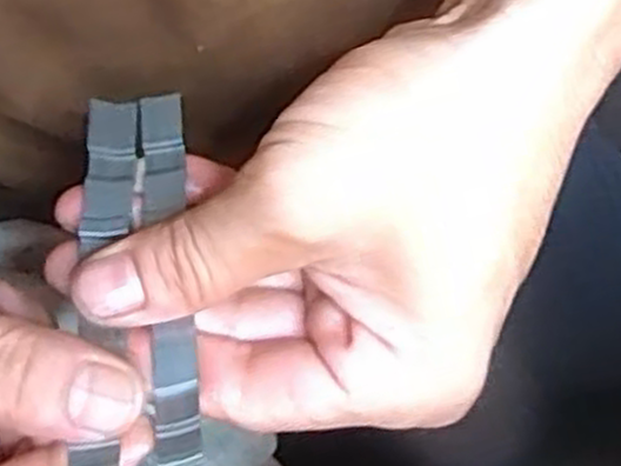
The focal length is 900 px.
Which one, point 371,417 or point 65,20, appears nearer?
point 371,417

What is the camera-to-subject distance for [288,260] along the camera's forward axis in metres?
0.20

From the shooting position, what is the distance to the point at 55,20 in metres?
0.29

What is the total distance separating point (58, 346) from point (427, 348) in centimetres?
8.3

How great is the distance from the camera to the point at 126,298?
0.21 m

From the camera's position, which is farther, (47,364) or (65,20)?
(65,20)

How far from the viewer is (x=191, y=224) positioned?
211 mm

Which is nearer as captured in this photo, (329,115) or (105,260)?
(329,115)

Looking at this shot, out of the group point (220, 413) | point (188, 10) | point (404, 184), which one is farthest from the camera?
point (188, 10)

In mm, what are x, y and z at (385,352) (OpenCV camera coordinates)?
(17, 27, 203)

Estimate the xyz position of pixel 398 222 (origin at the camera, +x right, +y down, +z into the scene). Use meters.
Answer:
(0.019, -0.002, 0.195)

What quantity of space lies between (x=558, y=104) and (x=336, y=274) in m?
0.06

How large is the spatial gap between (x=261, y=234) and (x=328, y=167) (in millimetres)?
21

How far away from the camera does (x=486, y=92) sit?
0.20 metres

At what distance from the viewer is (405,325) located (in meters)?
0.20

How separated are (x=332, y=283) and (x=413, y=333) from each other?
0.074 ft

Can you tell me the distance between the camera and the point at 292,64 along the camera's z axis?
0.32m

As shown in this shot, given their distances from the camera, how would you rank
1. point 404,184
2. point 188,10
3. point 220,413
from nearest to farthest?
point 404,184 → point 220,413 → point 188,10

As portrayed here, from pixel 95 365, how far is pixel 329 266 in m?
0.06

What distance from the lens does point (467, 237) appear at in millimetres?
198

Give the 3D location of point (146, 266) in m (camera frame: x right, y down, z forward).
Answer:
(-0.039, 0.008, 0.213)

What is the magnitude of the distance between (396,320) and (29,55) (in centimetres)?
16.5

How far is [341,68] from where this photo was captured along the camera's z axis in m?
0.20
